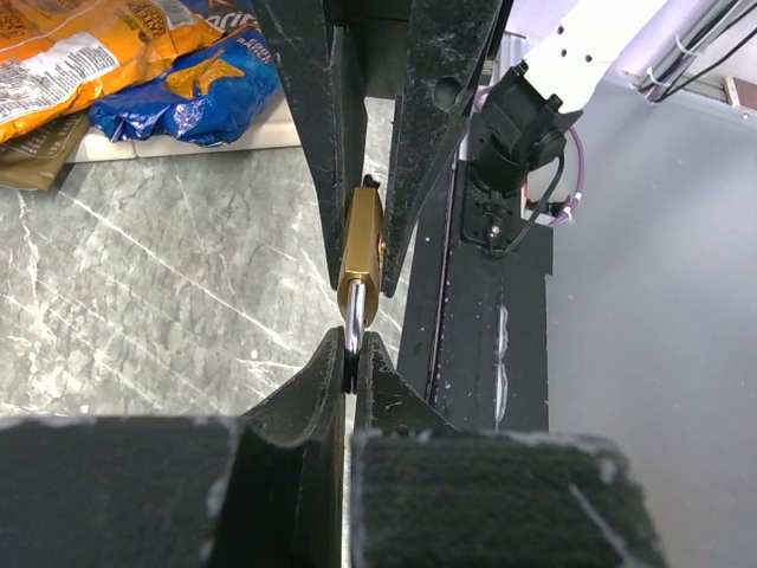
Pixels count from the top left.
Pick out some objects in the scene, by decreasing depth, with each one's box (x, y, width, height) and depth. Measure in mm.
white tray: [67, 93, 232, 70]; 506 mm
orange snack bag: [0, 0, 222, 143]; 426 mm
blue snack bag: [89, 0, 190, 147]; 423 mm
brown snack bag: [0, 112, 89, 79]; 420 mm

